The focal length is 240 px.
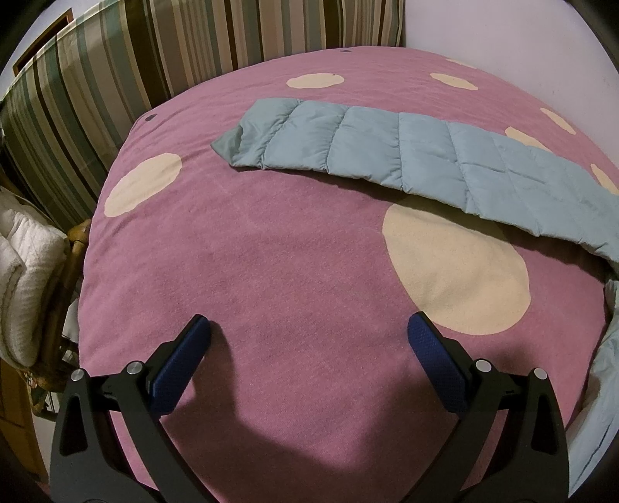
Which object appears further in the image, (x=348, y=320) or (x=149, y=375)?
(x=348, y=320)

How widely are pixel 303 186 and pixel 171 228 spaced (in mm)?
102

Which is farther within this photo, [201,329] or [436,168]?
[436,168]

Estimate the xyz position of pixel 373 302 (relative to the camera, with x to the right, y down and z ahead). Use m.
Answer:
(0.032, 0.025, 0.114)

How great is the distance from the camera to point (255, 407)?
0.089 m

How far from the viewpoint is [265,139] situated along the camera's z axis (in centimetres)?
18.8

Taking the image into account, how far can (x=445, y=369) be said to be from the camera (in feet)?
0.228

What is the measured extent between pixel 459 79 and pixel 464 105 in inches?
7.97

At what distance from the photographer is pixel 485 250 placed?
0.122m

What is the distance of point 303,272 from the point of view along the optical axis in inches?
5.00

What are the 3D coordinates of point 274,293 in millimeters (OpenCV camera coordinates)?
(-18, 21, 121)

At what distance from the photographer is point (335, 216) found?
0.148 metres

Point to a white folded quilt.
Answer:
[27,271]

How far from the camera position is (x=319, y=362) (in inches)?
3.94

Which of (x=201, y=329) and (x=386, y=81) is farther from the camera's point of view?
(x=386, y=81)

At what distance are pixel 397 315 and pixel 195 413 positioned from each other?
110 millimetres

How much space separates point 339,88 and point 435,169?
244mm

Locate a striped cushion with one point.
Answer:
(154, 50)

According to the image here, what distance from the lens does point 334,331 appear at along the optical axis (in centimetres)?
10.8
